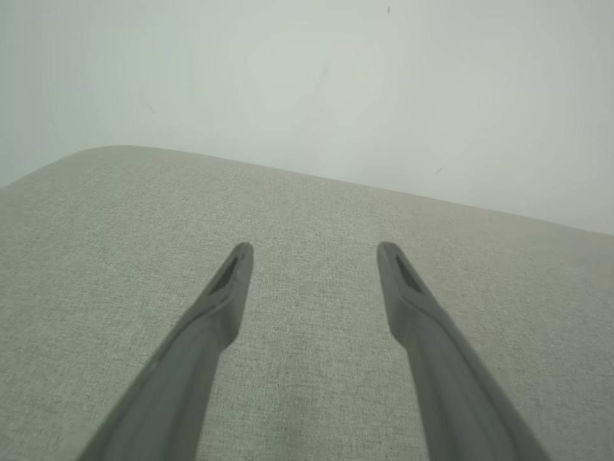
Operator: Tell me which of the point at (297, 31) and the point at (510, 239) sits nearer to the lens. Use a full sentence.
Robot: Measured from the camera, the closer of the point at (297, 31) and the point at (510, 239) is the point at (510, 239).
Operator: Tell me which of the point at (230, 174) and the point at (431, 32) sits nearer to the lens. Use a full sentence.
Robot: Measured from the camera, the closer of the point at (230, 174) and the point at (431, 32) is the point at (230, 174).
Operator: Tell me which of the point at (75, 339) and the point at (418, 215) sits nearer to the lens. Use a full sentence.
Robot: Measured from the camera, the closer of the point at (75, 339) and the point at (418, 215) is the point at (75, 339).
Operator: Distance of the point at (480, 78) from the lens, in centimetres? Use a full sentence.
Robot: Seen from the camera, the point at (480, 78) lies at a depth of 55.5 centimeters.
